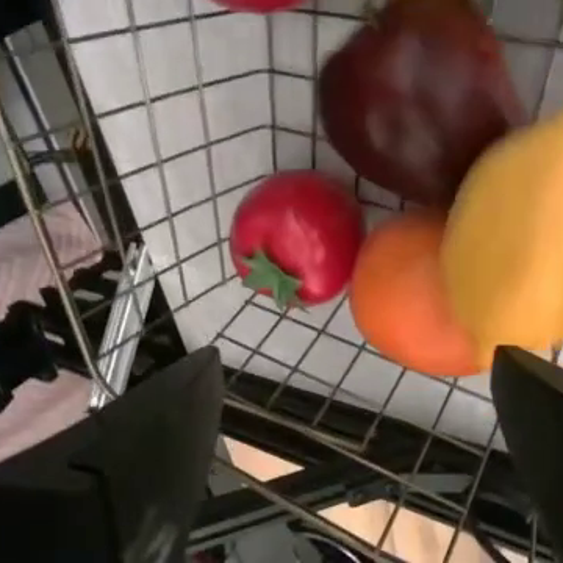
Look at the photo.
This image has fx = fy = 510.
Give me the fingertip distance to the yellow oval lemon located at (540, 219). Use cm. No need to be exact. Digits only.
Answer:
8
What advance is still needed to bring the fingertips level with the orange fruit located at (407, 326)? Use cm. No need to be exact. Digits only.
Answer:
9
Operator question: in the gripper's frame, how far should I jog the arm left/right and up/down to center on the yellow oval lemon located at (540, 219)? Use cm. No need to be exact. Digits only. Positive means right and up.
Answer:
[6, 2]
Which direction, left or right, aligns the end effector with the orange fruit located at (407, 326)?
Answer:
right
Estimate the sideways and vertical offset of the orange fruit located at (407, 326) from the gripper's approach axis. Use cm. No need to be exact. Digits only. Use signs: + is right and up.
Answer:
[3, -3]
